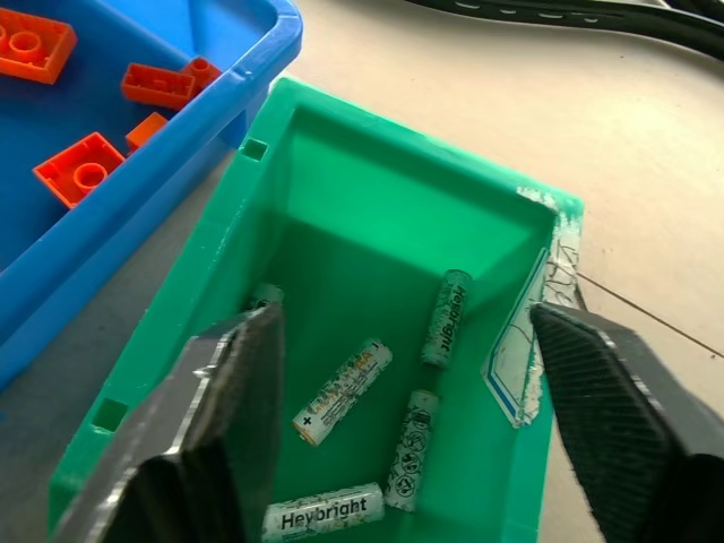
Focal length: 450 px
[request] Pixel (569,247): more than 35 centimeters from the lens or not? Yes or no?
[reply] no
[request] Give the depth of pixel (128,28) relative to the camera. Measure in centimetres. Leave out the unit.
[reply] 23.1
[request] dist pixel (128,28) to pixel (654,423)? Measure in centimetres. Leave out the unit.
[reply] 27.6
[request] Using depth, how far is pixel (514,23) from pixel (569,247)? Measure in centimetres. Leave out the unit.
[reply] 22.1
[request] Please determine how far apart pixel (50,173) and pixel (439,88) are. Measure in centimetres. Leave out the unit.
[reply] 20.7
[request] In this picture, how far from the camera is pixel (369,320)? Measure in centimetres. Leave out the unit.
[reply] 20.6
